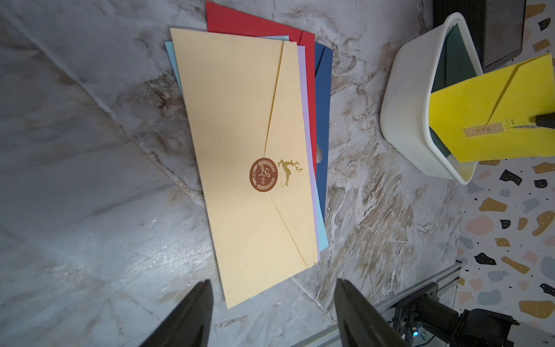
How far left/right must the TCP travel to sit in line with the cream envelope near (245, 155) (cm)? Leave out the unit. Positive means right.
Answer: -2.7
Along the gripper's pointing direction, how far is the fingertip plane from the cream envelope near (245, 155) (cm)? Leave out the unit.
Answer: 10.9
